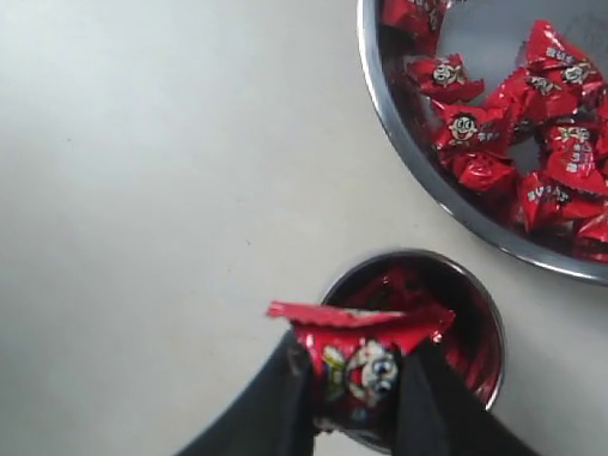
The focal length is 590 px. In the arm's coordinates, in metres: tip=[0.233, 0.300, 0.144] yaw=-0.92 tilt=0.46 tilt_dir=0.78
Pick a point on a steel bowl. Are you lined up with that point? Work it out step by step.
Steel bowl: at (518, 6)
Where the gripper would land: (358, 371)
Error right in the image ≈ 0.069 m
Error up in the image ≈ 0.153 m
Image right, in the arm's axes = (cos(yaw), sin(yaw)) = (cos(-0.92), sin(-0.92)) = (0.606, -0.796)
Image up, in the arm's axes = (-sin(yaw), cos(yaw)) = (0.796, 0.606)
Move = error right × image right + error up × image up = 0.069 × (0.606, -0.796) + 0.153 × (0.796, 0.606) = (0.164, 0.038) m
New position = tip + move = (0.233, 0.300) + (0.164, 0.038) = (0.397, 0.338) m
Length of the move = √(0.164² + 0.038²) = 0.168 m
Lined up (within 0.02 m)? 0.168 ≥ 0.02, so no
